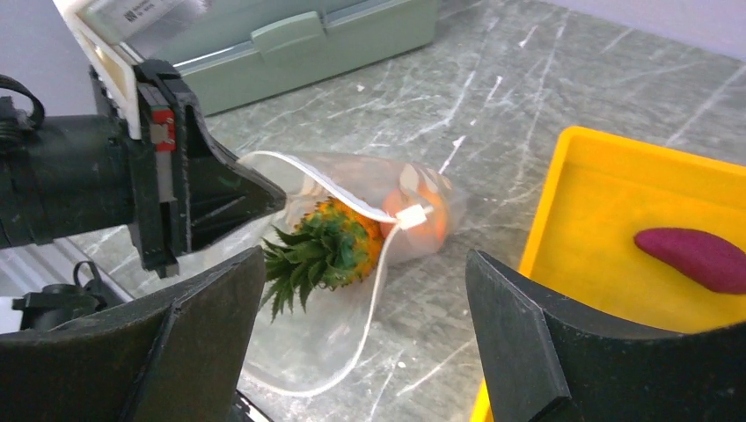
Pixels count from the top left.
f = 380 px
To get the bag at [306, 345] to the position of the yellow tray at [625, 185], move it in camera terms 39 cm to the right, 19 cm up and 1 cm forward.
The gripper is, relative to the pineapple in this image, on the right.
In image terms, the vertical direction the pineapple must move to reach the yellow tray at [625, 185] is up.
